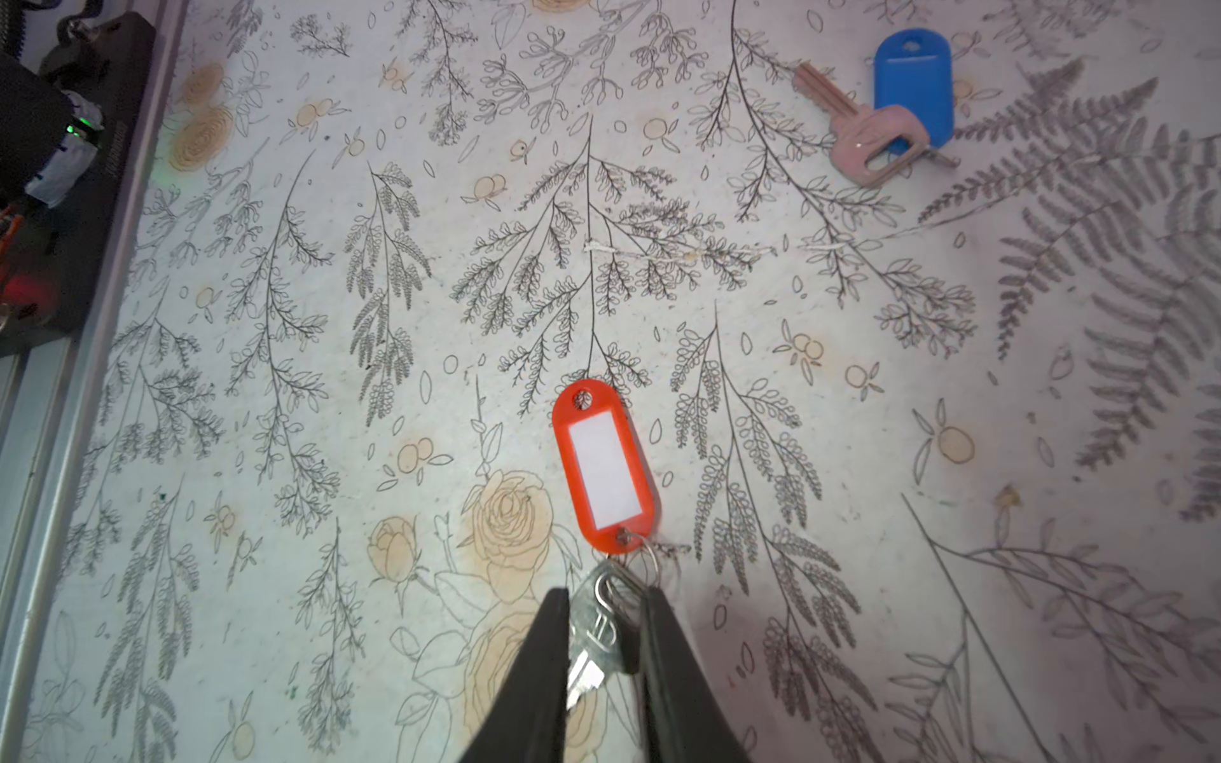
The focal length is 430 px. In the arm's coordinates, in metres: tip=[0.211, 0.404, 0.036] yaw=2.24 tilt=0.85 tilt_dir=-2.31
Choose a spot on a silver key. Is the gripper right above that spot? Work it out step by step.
Silver key: pixel (598, 628)
Where the gripper would land: (614, 603)
Gap right in the image ≈ -0.005 m
Gap up in the image ≈ -0.006 m
Image right, in the arm's axes = (cos(yaw), sin(yaw)) = (cos(2.24), sin(2.24)) = (-0.620, 0.784)
Image up, in the arm's axes = (-sin(yaw), cos(yaw)) = (-0.784, -0.620)
Move = gap right · image right + gap up · image up = -0.005 · (-0.620, 0.784) + (-0.006) · (-0.784, -0.620) = (0.008, 0.000) m
New position = tip + move = (0.211, 0.404) + (0.008, 0.000) = (0.219, 0.404) m
Length of the move = √(0.008² + 0.000²) = 0.008 m
Lined up (within 0.02 m)? 0.008 < 0.02, so yes
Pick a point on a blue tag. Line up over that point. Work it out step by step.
Blue tag: pixel (914, 86)
Where the gripper would land: (614, 603)
Gap right in the image ≈ 0.102 m
Gap up in the image ≈ 0.142 m
Image right, in the arm's axes = (cos(yaw), sin(yaw)) = (cos(2.24), sin(2.24)) = (-0.620, 0.784)
Image up, in the arm's axes = (-sin(yaw), cos(yaw)) = (-0.784, -0.620)
Move = gap right · image right + gap up · image up = 0.102 · (-0.620, 0.784) + 0.142 · (-0.784, -0.620) = (-0.175, -0.008) m
New position = tip + move = (0.211, 0.404) + (-0.175, -0.008) = (0.036, 0.396) m
Length of the move = √((-0.175)² + (-0.008)²) = 0.175 m
Lined up already (within 0.02 m)? 0.175 ≥ 0.02, so no
